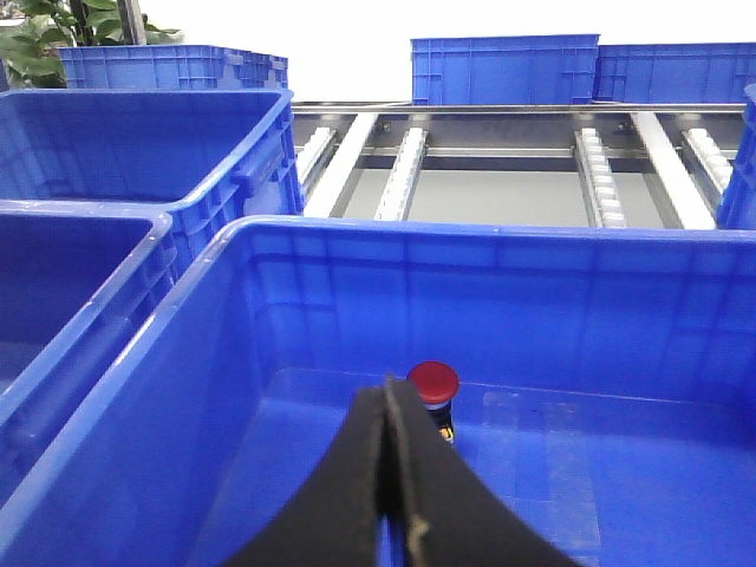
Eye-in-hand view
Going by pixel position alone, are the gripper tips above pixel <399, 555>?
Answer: Yes
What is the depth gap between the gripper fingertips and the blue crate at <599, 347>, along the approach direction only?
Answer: Approx. 0.309 meters
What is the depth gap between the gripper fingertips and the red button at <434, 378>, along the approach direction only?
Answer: Approx. 0.268 meters
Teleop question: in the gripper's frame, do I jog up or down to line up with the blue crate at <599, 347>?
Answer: Down
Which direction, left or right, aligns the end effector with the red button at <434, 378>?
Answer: Right
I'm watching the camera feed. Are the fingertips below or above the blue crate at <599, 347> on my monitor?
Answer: Below
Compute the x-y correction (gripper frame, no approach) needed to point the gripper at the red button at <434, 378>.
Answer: 0.041 meters to the right, 0.150 meters down
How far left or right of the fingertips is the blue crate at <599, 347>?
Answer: 0.176 meters to the right
